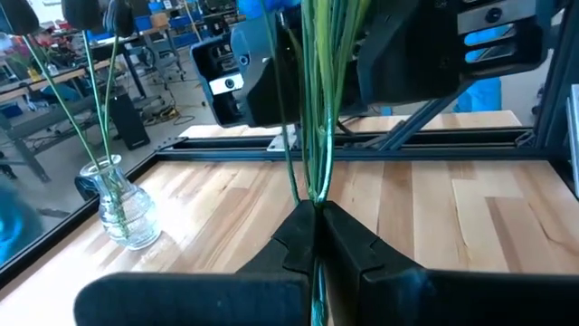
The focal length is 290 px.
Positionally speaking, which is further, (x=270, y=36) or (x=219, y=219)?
(x=219, y=219)

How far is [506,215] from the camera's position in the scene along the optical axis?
350 mm

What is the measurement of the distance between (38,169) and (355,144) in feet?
11.917

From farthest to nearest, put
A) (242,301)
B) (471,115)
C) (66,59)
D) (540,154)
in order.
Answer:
(66,59), (471,115), (540,154), (242,301)

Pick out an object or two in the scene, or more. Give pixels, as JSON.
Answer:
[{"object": "bunched green stems", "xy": [314, 195]}]

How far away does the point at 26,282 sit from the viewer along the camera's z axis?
41.4cm

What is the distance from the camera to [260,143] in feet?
2.046

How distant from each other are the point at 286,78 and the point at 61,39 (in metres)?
4.414

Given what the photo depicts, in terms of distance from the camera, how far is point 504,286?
0.115 ft

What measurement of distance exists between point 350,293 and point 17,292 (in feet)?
1.754

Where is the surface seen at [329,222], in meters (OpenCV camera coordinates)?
(0.011, 0.017, 0.086)

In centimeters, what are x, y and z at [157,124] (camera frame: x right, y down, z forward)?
(-169.5, -52.1, 370.8)

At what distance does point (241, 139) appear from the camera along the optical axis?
65.4 cm

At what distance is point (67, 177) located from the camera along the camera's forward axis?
116.93 inches

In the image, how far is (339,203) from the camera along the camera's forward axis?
1.409 feet

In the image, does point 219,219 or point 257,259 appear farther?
point 219,219

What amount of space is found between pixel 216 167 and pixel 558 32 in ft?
1.836

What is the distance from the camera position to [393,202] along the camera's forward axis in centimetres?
40.9
